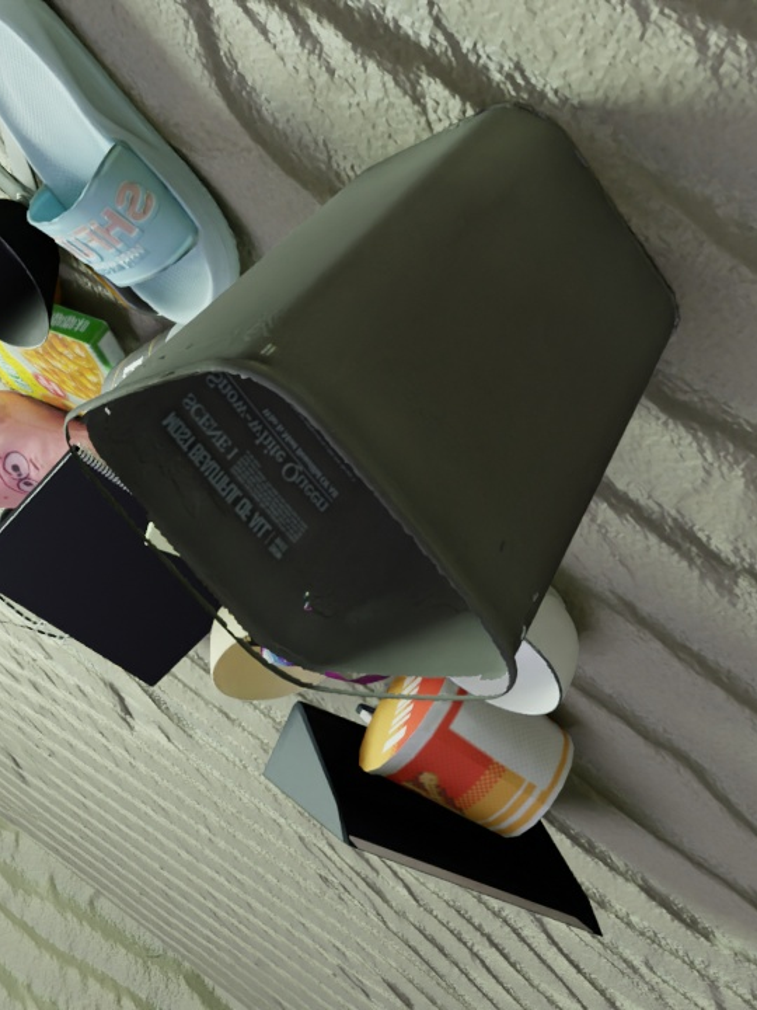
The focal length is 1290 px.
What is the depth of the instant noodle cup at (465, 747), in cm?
98.6
